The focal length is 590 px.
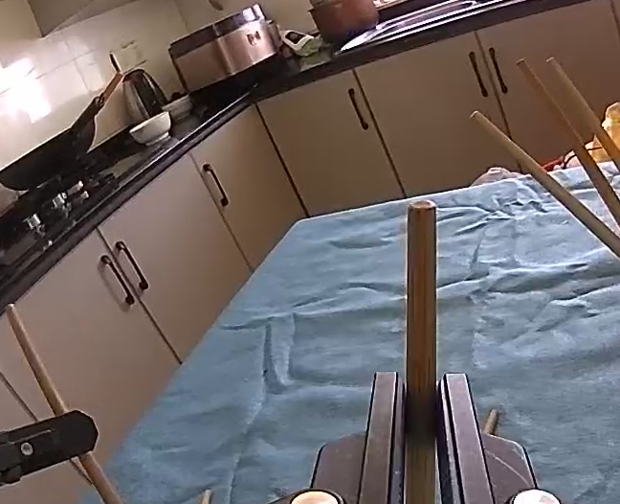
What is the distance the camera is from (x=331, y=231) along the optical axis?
726 millimetres

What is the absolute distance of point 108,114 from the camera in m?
1.92

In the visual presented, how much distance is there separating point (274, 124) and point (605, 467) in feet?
5.41

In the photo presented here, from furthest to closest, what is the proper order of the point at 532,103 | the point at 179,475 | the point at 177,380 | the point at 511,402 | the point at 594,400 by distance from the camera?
the point at 532,103 > the point at 177,380 > the point at 179,475 > the point at 511,402 > the point at 594,400

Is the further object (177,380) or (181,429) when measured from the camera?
(177,380)

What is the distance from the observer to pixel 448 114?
157.2 cm

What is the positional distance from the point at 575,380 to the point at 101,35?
208.3cm

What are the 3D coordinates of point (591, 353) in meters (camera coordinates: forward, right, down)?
(0.364, 0.190, 0.071)

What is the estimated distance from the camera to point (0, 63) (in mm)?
1612

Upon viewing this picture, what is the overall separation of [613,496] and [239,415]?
30.6 centimetres

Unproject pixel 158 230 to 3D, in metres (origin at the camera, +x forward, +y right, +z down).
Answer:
(1.406, -0.372, -0.050)

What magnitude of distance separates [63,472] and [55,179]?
76.6 centimetres

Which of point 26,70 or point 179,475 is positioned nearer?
point 179,475

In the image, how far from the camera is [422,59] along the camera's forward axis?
1.52 m

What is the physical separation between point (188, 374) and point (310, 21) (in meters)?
1.86

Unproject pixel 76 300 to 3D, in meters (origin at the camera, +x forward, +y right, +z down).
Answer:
(1.172, -0.497, 0.102)

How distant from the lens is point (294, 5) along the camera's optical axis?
2134 mm

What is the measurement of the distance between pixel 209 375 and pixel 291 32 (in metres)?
1.84

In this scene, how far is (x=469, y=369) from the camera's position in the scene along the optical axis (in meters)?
0.41

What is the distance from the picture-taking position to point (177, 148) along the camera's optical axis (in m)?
1.49

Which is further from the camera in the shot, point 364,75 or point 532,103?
point 364,75

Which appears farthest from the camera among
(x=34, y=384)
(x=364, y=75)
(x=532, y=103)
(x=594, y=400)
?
(x=364, y=75)

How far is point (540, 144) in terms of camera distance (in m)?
1.50
